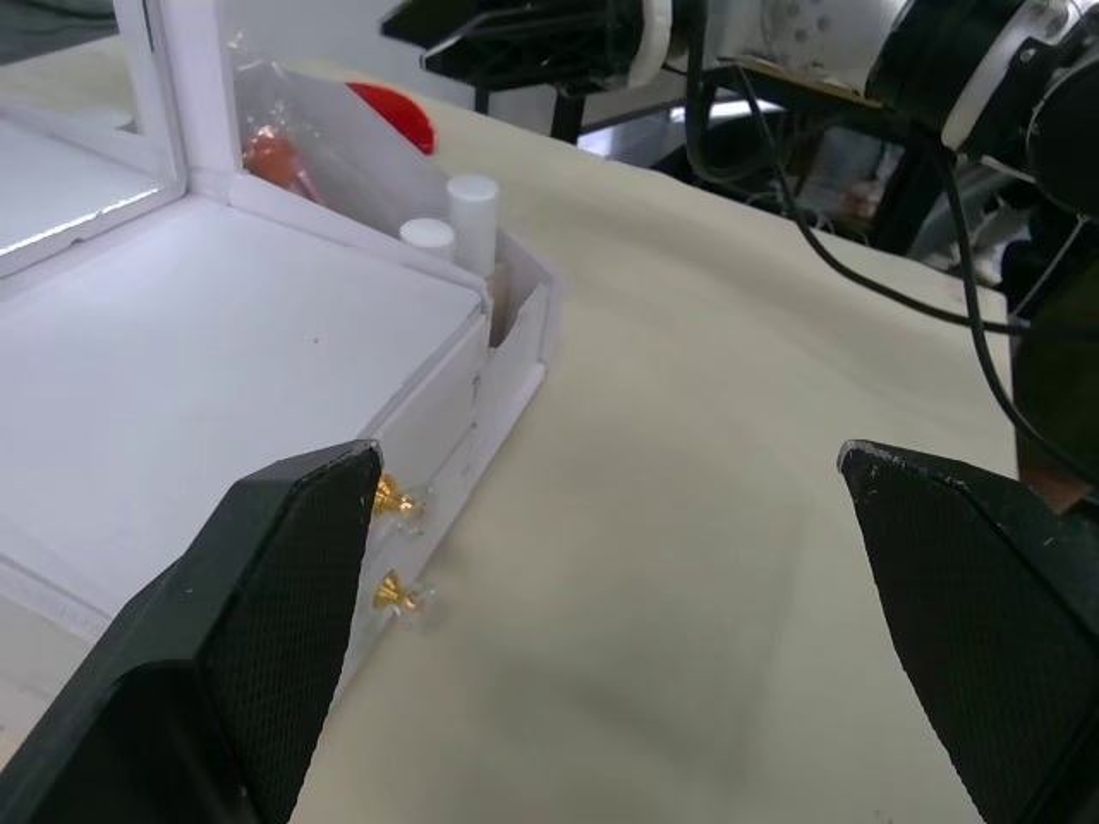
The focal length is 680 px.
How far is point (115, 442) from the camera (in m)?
0.173
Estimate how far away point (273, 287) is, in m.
0.233
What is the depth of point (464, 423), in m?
0.264
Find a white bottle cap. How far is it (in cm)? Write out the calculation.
Location: (425, 232)
Edge pixels: (406, 224), (453, 245)
Size in the image = √((453 − 406)² + (245 − 224)²) = 51 px
Physical size ≈ 2.3 cm
Distance = focal length × physical size ÷ size in the image = 680 × 2.3 ÷ 51 = 30.7 cm
